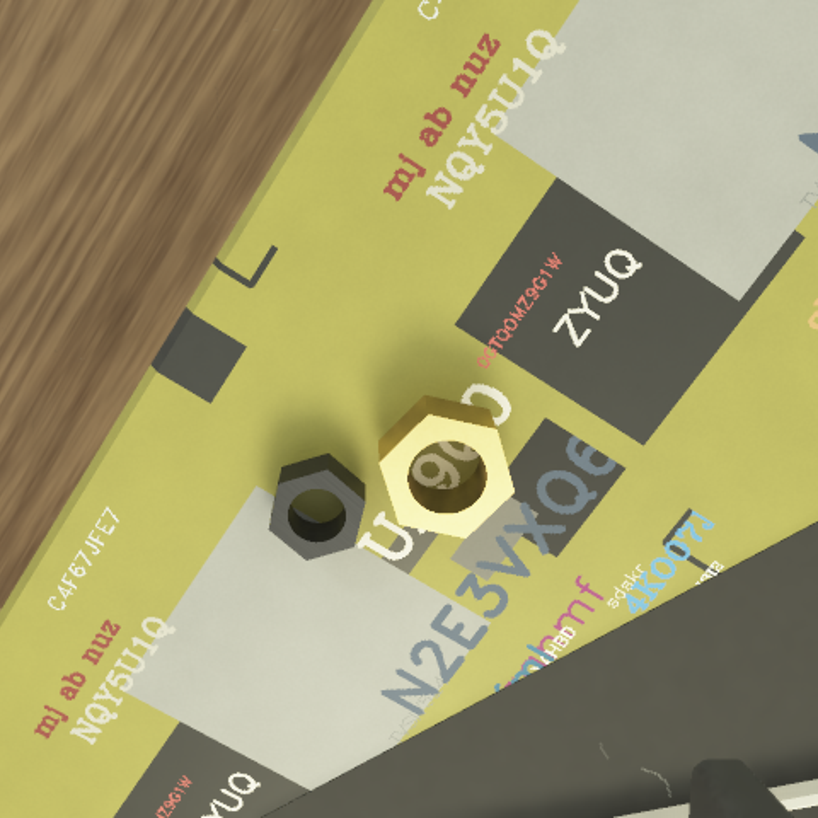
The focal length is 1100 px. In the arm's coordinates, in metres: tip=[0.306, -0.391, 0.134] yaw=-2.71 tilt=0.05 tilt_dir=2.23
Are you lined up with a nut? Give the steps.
Nut: pixel (326, 532)
Where the gripper would land: (322, 477)
Offset right in the picture: about 0.000 m
Offset up in the picture: about -0.014 m
Picture right, in the arm's axes = (cos(yaw), sin(yaw)) = (cos(-2.71), sin(-2.71)) = (-0.908, -0.418)
Picture up, in the arm's axes = (-sin(yaw), cos(yaw)) = (0.418, -0.908)
Move = offset right * picture right + offset up * picture up = 0.000 * (-0.908, -0.418) + (-0.014) * (0.418, -0.908) = (-0.006, 0.013) m
Goal = tip + move = (0.306, -0.391) + (-0.006, 0.013) = (0.300, -0.378) m
Length of the move = sqrt((-0.006)^2 + 0.013^2) = 0.014 m
Lined up (within 0.02 m)? 0.014 < 0.02, so yes
